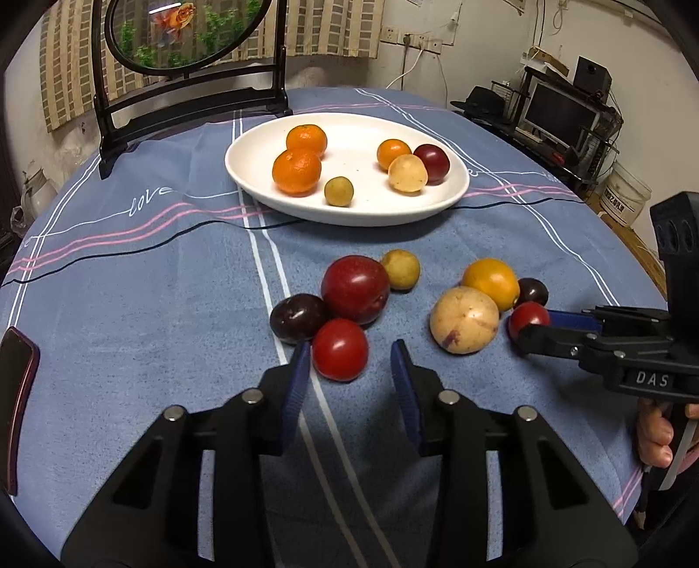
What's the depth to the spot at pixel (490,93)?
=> 93.2 cm
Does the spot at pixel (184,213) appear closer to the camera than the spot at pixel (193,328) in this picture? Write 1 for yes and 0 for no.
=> 0
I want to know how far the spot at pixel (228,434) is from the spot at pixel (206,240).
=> 16.3 cm
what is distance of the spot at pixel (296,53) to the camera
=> 74.4 cm
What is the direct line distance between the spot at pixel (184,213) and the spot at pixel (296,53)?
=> 96.7 cm
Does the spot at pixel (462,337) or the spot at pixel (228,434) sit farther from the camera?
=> the spot at pixel (462,337)
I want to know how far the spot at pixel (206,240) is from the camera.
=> 18.4 cm
